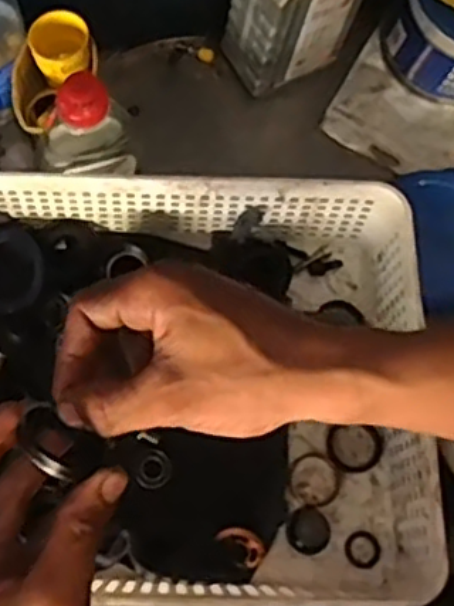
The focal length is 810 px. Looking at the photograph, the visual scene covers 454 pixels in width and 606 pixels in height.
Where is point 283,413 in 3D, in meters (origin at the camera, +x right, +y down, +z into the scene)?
(0.024, 0.048, 0.373)

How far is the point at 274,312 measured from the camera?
0.389 m

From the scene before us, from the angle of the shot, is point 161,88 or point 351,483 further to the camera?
point 161,88

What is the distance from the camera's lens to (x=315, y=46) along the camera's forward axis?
0.594 meters

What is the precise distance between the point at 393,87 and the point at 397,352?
1.109 ft

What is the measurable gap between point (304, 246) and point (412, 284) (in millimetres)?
109

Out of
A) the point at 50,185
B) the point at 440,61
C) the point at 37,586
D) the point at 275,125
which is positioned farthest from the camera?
the point at 275,125

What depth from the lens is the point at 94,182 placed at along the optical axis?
52.3 centimetres

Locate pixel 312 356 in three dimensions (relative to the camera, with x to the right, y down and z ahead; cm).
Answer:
(3.7, 2.3, 36.9)

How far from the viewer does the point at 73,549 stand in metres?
0.362

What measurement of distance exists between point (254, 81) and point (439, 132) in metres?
0.154

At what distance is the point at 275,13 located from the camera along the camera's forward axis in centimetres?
52.3

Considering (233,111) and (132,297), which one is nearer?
(132,297)

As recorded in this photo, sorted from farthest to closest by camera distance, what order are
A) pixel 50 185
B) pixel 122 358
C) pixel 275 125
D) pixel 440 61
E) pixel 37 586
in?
1. pixel 275 125
2. pixel 440 61
3. pixel 50 185
4. pixel 122 358
5. pixel 37 586

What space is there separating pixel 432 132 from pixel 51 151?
30.7cm

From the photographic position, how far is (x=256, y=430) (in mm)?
379

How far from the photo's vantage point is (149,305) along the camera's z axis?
0.377 meters

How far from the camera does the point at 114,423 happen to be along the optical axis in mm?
375

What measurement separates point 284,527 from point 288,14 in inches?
12.91

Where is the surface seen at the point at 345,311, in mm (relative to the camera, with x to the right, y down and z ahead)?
(81, 4, 582)

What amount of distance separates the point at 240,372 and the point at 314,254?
249 mm

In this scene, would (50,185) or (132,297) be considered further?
(50,185)

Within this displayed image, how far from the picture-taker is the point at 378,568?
531 millimetres
